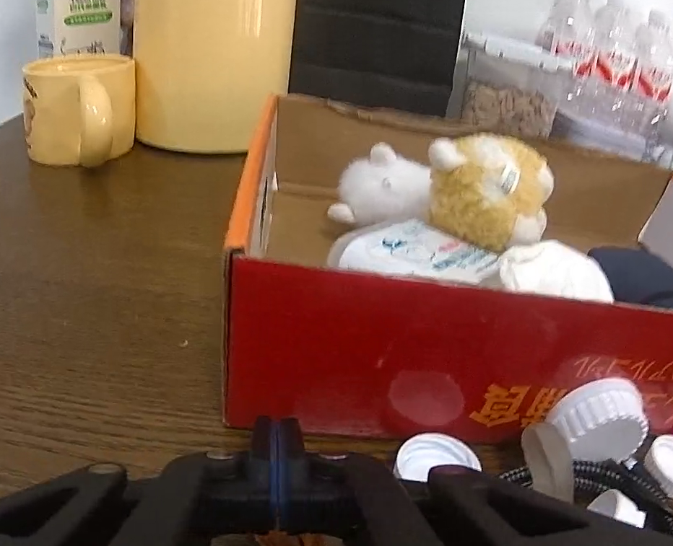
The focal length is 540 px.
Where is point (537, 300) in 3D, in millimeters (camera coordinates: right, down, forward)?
(62, 8, 157)

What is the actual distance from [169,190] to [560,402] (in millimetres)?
288

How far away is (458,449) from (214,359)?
10.5 cm

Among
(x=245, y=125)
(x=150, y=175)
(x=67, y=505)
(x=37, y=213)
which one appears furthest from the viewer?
(x=245, y=125)

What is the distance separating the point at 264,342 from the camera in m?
0.16

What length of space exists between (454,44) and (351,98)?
0.12m

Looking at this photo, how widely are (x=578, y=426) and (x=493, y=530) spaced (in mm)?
120

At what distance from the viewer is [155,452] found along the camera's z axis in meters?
0.17

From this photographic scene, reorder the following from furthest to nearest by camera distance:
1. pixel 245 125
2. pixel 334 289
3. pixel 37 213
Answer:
pixel 245 125
pixel 37 213
pixel 334 289

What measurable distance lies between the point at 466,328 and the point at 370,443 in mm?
59

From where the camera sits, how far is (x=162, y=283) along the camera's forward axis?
26.1 centimetres

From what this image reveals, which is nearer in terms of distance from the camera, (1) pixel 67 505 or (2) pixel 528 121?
(1) pixel 67 505

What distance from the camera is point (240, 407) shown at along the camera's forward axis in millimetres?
179

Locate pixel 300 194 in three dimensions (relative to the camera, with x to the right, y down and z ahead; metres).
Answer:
(-0.025, -0.055, 0.375)

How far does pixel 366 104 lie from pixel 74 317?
411 mm

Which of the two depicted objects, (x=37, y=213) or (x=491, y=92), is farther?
(x=491, y=92)

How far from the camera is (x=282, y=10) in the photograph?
41.4 centimetres

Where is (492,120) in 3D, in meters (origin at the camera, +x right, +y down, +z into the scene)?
(0.168, -0.162, 0.544)

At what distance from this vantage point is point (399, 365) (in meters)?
0.17

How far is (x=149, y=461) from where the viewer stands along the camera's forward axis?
0.549ft

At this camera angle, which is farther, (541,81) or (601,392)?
(541,81)

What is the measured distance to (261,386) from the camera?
17.4 cm

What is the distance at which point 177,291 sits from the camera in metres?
0.26
